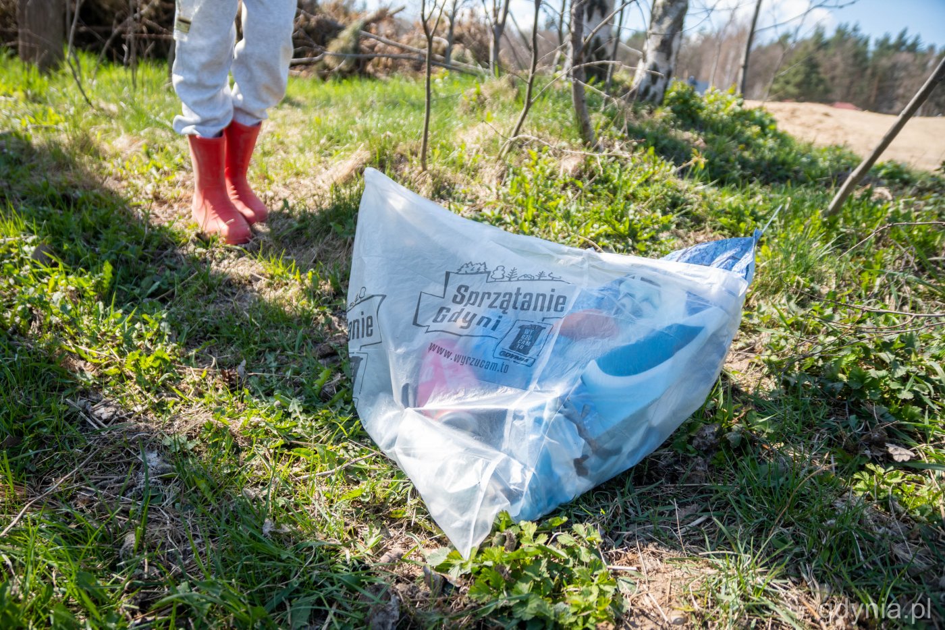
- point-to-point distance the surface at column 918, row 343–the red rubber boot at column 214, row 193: 1421 millimeters
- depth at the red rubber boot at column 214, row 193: 1460 millimeters
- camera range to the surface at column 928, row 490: 920 millimeters
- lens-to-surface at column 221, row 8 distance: 1289 millimeters
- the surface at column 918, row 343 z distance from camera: 1114 millimeters
